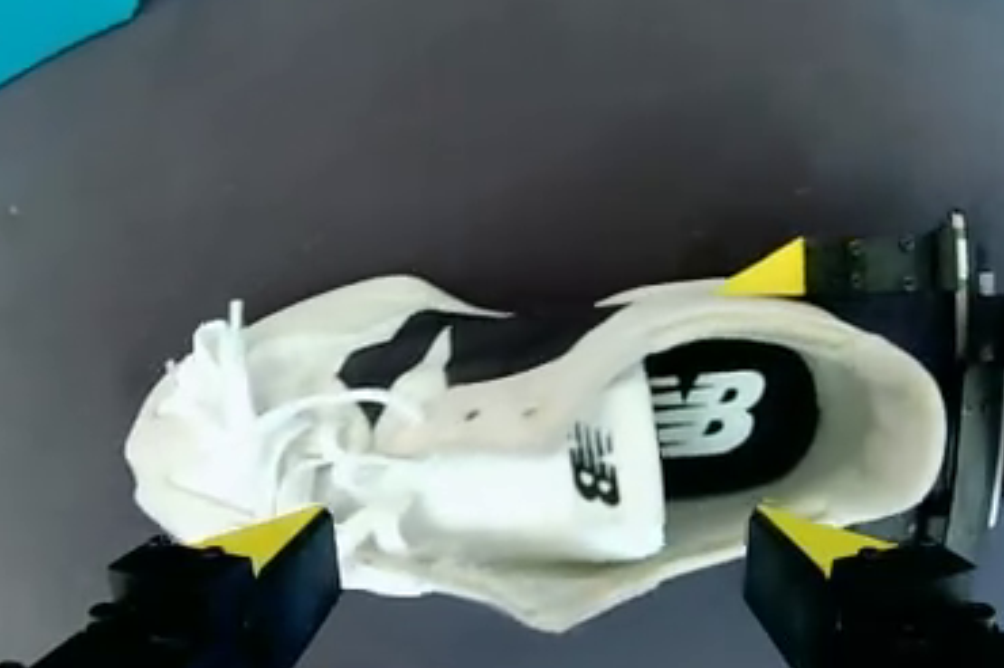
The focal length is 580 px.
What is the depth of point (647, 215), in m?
0.23
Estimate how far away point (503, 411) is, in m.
0.14
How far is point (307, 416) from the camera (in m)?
0.16
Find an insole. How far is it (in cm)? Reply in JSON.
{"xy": [734, 400], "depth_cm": 19.6}
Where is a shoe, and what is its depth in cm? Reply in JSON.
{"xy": [541, 468], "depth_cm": 14.3}
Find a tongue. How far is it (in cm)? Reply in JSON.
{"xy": [590, 501], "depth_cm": 14.0}
